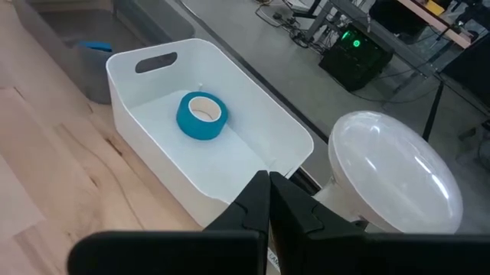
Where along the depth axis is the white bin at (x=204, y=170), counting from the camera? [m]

about 0.293 m

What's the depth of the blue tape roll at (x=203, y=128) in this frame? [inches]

about 11.9 in

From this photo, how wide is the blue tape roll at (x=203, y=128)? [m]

about 0.060 m

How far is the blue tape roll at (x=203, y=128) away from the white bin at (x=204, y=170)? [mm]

about 51 mm

